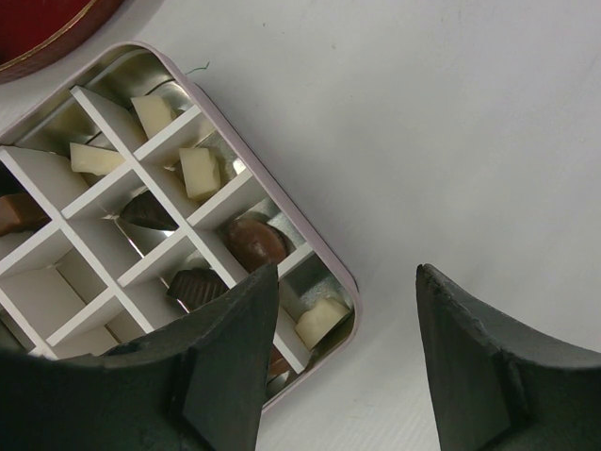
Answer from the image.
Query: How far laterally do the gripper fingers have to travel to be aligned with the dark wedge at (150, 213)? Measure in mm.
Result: Left by 107 millimetres.
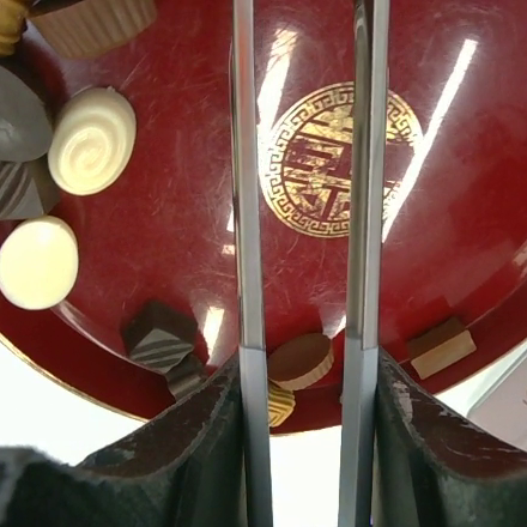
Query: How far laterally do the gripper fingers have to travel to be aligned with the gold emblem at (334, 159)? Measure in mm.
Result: Right by 10 millimetres.
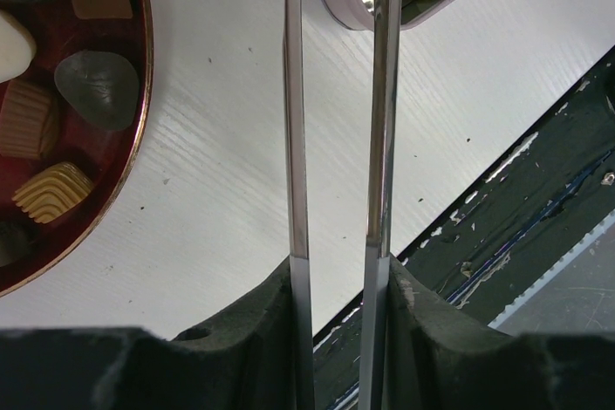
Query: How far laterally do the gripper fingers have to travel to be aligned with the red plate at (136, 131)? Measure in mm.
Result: Left by 92 millimetres.
